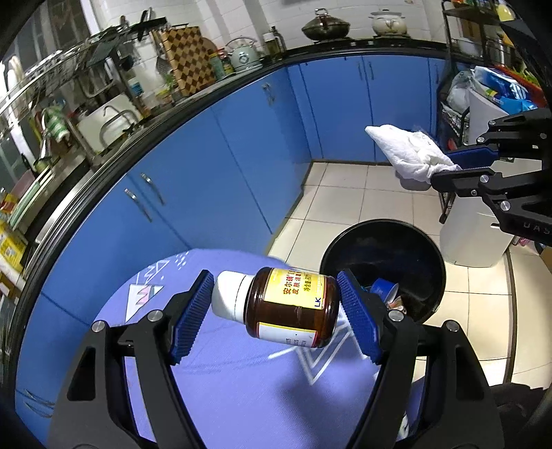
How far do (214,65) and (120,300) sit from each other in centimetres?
145.8

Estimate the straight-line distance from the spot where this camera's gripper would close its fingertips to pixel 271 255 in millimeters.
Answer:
960

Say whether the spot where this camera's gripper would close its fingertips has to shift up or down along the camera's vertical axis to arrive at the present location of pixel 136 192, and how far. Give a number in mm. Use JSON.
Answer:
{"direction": "up", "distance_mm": 109}

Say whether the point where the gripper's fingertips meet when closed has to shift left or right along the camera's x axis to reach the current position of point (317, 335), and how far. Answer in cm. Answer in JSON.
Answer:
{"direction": "right", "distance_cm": 2.1}

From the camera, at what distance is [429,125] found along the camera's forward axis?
0.906 metres

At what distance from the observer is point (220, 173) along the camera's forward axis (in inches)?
28.54

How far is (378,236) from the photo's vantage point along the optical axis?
1.301 ft

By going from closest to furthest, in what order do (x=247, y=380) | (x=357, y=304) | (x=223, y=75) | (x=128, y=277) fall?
1. (x=357, y=304)
2. (x=247, y=380)
3. (x=128, y=277)
4. (x=223, y=75)

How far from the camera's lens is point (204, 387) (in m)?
0.192

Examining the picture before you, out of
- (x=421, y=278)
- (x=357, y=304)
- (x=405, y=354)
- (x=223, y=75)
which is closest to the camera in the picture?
(x=405, y=354)

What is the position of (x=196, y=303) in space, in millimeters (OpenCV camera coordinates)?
(-36, 37, 88)

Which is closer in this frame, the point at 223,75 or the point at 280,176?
the point at 280,176

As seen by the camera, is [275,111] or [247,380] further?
[275,111]

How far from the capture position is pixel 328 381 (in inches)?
6.64

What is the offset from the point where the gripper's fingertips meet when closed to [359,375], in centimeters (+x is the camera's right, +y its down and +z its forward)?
(8.6, 12.1, 3.2)

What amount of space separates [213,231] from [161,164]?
30.3cm

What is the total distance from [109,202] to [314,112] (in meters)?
1.222

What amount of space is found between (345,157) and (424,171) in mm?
1368

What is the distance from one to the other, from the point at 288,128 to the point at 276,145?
0.185 metres

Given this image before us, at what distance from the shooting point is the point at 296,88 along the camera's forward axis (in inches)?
44.08

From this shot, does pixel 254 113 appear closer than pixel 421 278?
No

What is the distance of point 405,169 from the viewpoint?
132mm

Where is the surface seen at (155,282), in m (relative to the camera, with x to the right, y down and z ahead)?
(-0.225, 0.113, 0.342)

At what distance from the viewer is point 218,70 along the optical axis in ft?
3.796

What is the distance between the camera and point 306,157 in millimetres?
1410

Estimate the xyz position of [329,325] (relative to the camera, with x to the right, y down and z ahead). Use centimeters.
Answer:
(2.7, 5.1, 9.4)

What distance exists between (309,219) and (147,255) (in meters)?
0.865
